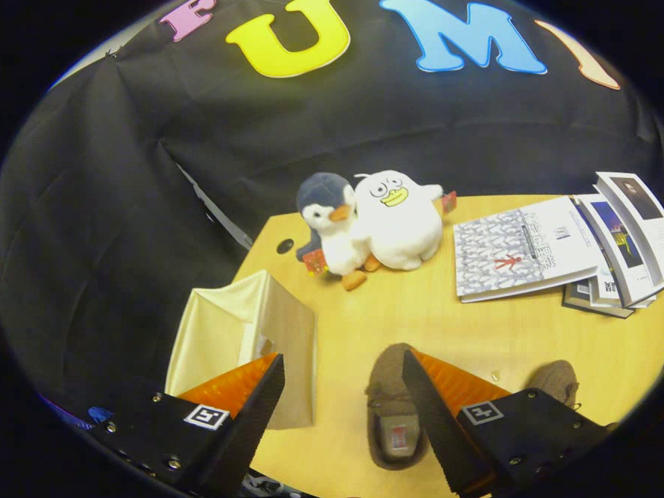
Input: Give me the depth of the grey-and-white penguin at (330, 224).
(A) 15.5 in (B) 28.2 in
Output: A
Input: Depth order question: does the wooden table at (515, 332) come after pixel (221, 117) going away from the camera?
(A) Yes (B) No
Output: B
Input: dist the grey-and-white penguin at (330, 224) to the wooden table at (515, 332)?
(A) 3.1 in (B) 6.6 in (C) 14.2 in
Output: C
